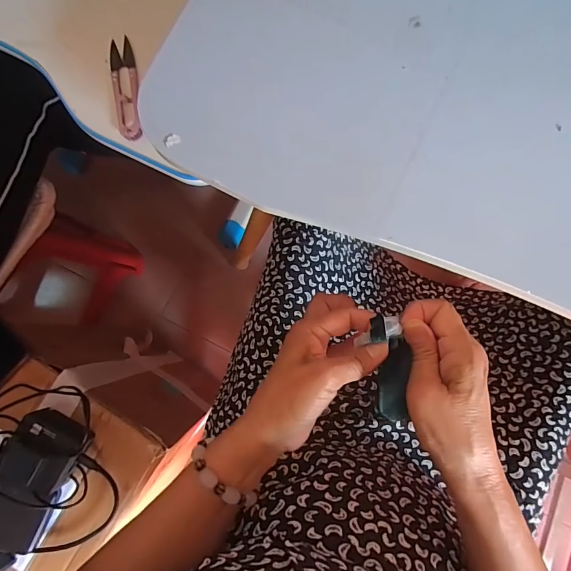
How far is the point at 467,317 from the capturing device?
534 mm

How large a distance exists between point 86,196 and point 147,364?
23.08 inches

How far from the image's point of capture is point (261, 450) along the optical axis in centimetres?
26.5

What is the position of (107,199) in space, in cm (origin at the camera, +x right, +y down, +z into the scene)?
(-40.4, -19.7, 85.9)

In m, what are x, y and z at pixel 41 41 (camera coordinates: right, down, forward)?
(-0.231, -0.231, 0.357)

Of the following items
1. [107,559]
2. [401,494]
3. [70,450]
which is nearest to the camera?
[107,559]

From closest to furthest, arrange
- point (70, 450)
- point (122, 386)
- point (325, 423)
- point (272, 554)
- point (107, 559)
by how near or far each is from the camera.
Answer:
point (272, 554), point (107, 559), point (325, 423), point (70, 450), point (122, 386)

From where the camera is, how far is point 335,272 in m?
0.51

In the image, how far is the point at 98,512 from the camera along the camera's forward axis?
47.7cm

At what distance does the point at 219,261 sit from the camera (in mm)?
969

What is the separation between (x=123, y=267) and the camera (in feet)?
2.93

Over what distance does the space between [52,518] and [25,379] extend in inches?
7.07

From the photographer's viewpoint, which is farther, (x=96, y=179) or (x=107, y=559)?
(x=96, y=179)

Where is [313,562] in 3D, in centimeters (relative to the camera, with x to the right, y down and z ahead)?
(1.7, 16.3, 22.2)

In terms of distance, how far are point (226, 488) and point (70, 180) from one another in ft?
3.25

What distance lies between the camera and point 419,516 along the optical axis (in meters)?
0.32

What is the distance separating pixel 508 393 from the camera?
0.45m

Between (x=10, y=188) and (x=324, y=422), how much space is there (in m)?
0.51

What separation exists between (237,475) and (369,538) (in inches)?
4.30

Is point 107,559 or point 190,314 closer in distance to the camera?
point 107,559

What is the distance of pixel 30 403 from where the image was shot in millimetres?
507

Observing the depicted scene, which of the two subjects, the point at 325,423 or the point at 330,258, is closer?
the point at 325,423

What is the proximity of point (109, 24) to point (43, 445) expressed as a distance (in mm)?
461
